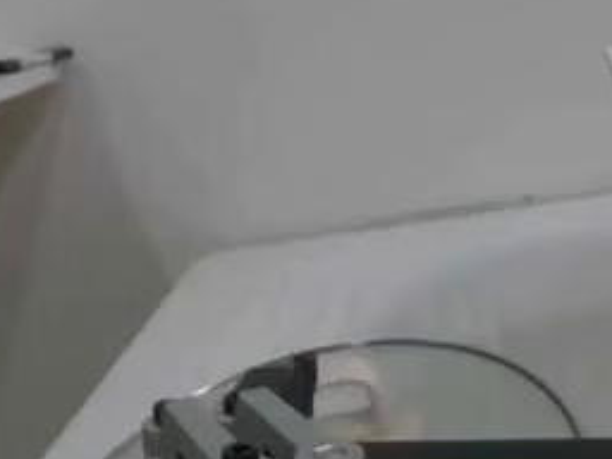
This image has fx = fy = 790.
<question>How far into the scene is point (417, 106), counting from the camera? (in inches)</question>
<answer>Looks like 29.1 inches.</answer>
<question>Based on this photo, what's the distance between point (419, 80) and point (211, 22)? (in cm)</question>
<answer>Best guess: 20.1 centimetres.</answer>
